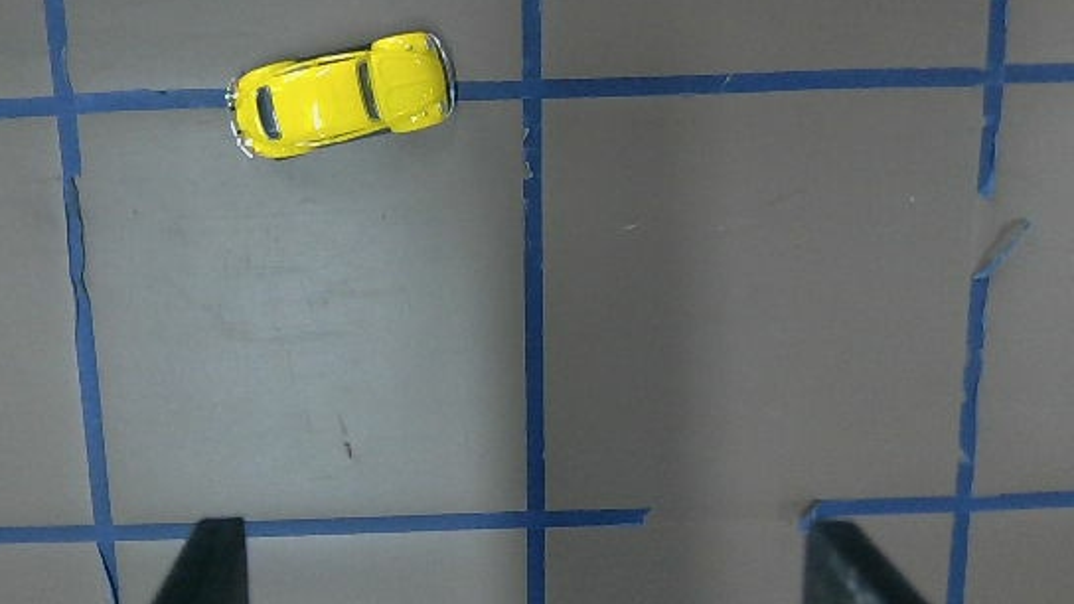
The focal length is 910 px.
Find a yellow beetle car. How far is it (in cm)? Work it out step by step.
Pixel: (295, 109)
Edges: (232, 120), (454, 72)
Size in the image = sqrt((454 - 232)^2 + (120 - 72)^2) = 227 px
True size: about 11.6 cm
Distance = focal length * true size / size in the image = 910 * 11.6 / 227 = 46.5 cm
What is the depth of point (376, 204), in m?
0.484
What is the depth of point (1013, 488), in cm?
51.8
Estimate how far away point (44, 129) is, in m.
0.473
